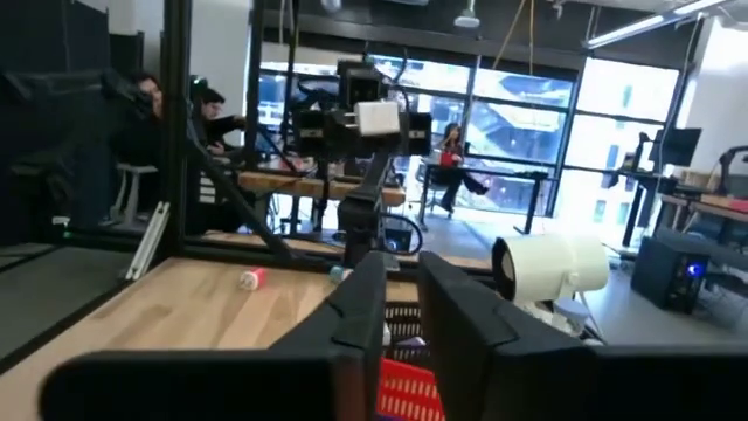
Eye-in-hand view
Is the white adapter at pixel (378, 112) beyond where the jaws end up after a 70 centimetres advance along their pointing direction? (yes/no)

no

